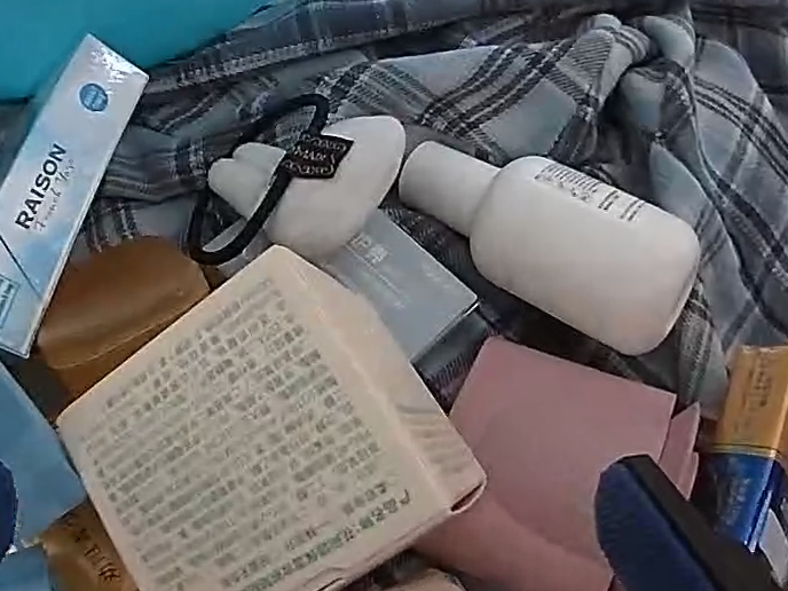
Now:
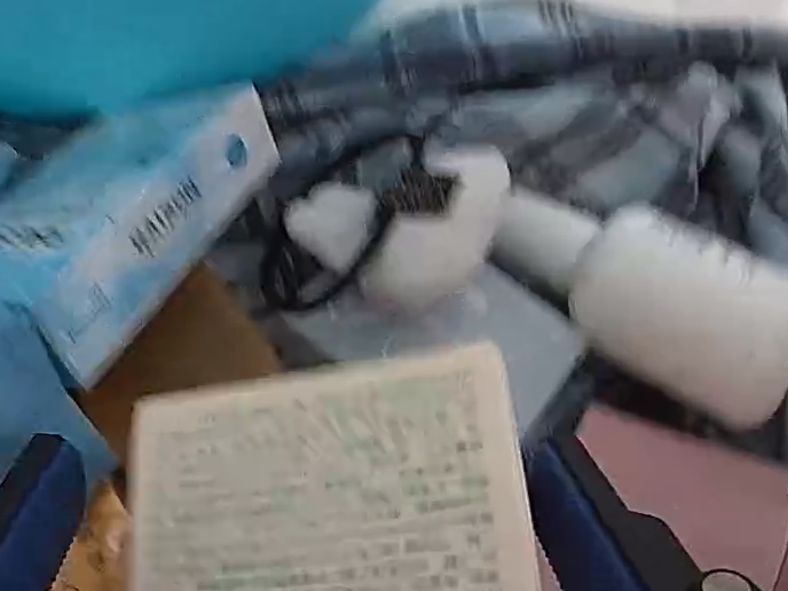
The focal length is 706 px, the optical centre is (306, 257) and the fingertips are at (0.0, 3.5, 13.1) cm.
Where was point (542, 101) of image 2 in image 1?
[448, 54]
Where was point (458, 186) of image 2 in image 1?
[351, 148]
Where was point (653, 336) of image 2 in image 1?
[544, 274]
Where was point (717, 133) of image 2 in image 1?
[617, 79]
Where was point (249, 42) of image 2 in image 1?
[177, 18]
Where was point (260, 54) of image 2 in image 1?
[188, 26]
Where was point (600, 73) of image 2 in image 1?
[511, 22]
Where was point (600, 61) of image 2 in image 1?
[509, 11]
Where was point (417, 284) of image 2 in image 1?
[312, 237]
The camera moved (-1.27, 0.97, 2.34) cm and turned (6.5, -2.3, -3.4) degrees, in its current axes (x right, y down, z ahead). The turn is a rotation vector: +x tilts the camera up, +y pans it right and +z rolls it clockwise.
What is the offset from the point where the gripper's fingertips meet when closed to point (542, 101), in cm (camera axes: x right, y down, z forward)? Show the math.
Same point in image 1: (448, 54)
Lens distortion: too large to triangulate
Depth ≈ 18.8 cm
Right of the camera ≈ 6.7 cm
Down from the camera ≈ -4.4 cm
Offset = (right, down, depth) - fingertips = (6.7, -4.4, 18.8) - (0.0, 3.5, 13.1) = (6.7, -7.9, 5.7) cm
Is that point where the fingertips would close? no
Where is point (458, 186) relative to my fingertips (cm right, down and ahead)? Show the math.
Same point in image 1: (351, 148)
Lens distortion: small
Without the rotation = (351, 148) rotated by (-6.5, 2.3, 3.4) degrees = (383, 232)
Disparity in x = 383 - 458 = -75 px
Pixels from centre = 383 - 306 = 77 px
Depth = (focal length · move right - pixels from centre · move ahead) / disparity = (706 · (-1.27) - 77 · 2.34) / (-75) = (-896.62 - 180.18) / (-75) = -1076.8 / (-75) = 14.4 cm
Right of the camera = (x - centre x) · depth / focal length = (458 - 306) · 14.4 / 706 = 3.1 cm
Down from the camera = (y - centre y) · depth / focal length = (186 - 257) · 14.4 / 706 = -1.4 cm
Offset = (right, down, depth) - fingertips = (3.1, -1.4, 14.4) - (0.0, 3.5, 13.1) = (3.1, -4.9, 1.3) cm
Is that point where the fingertips would close? no
